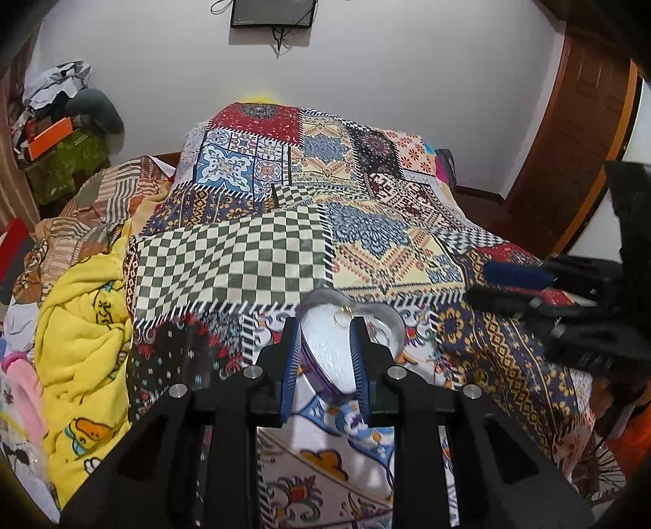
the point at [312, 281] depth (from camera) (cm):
26
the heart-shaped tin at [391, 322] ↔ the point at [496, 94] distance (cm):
188
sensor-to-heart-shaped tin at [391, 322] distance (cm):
22
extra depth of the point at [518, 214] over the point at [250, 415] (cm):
155
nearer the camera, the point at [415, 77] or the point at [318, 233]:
point at [318, 233]
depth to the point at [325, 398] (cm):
19
